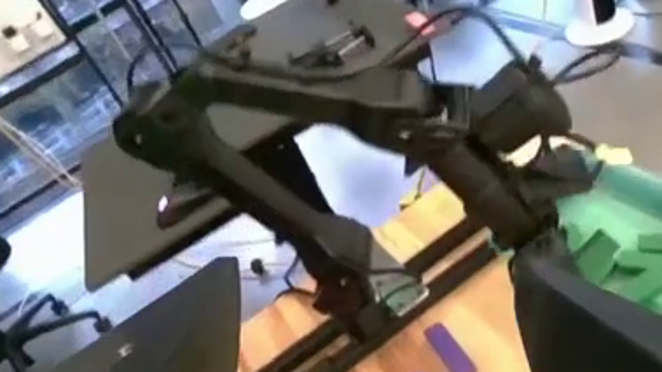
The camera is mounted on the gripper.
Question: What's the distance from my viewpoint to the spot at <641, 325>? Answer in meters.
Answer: 0.077

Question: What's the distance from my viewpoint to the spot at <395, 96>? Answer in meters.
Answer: 0.497

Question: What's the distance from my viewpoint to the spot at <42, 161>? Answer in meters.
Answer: 3.147

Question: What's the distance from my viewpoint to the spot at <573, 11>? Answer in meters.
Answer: 2.756

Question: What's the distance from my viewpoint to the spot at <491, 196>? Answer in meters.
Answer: 0.519

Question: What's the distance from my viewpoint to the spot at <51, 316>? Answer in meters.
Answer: 2.571

